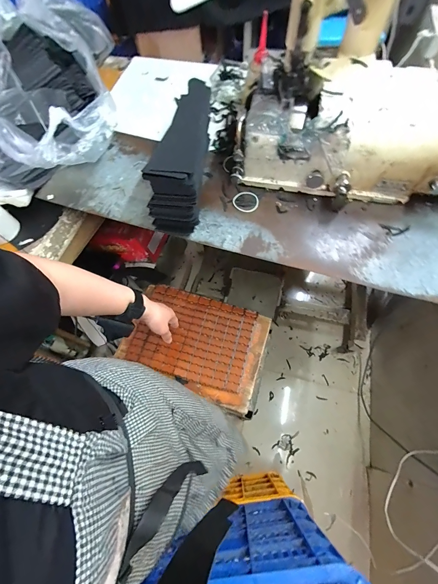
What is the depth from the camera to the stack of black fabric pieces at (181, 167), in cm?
57.6
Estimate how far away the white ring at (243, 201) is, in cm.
60.0
